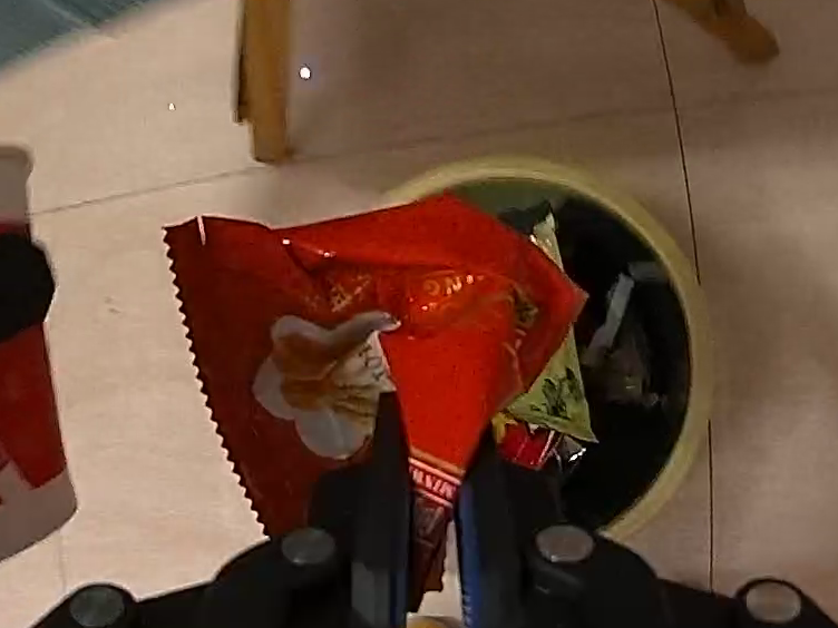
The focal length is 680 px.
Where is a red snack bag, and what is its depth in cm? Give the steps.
Location: (428, 303)
Edges: (245, 488), (411, 203)
Size in pixels = √((411 - 245)² + (488 - 203)²) = 330 px
Actual size ≈ 6.3 cm
Distance from the camera = focal length × actual size / size in pixels = 680 × 6.3 / 330 = 13.0 cm
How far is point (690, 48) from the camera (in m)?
0.59
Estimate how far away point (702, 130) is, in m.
0.58
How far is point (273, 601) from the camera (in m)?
0.07
